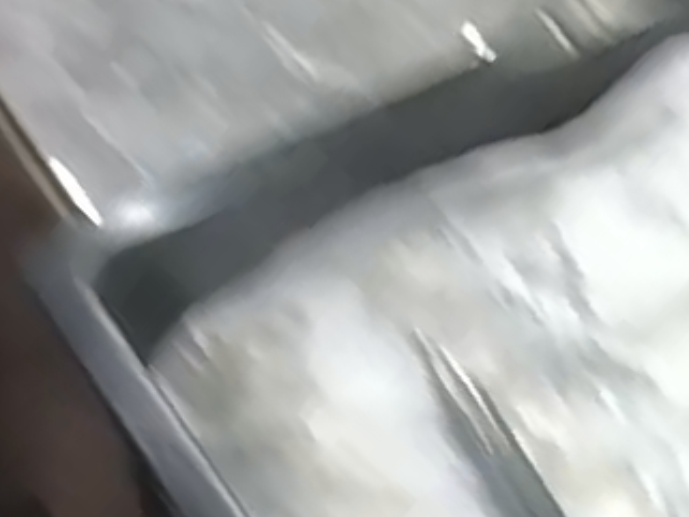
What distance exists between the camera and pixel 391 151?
450 mm

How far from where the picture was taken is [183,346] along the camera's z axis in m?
0.437

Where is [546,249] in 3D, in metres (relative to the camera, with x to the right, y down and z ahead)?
(0.070, -0.002, 0.452)

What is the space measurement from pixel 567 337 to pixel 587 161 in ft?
0.233

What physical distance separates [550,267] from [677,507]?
0.308ft

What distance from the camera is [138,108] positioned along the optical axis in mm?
572

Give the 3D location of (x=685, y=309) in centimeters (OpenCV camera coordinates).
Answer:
(11.7, 1.9, 44.9)

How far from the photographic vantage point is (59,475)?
1.018m

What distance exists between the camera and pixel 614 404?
428 millimetres

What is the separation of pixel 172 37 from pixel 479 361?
0.249m

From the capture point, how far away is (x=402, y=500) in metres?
0.399

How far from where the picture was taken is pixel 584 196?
46.4cm

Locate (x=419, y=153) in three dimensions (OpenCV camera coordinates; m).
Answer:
(0.025, -0.037, 0.453)

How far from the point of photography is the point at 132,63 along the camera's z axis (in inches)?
23.13

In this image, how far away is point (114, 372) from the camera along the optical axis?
0.357m

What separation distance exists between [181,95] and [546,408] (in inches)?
9.66

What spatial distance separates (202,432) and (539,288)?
12.9 centimetres

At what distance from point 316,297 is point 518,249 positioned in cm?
7.4
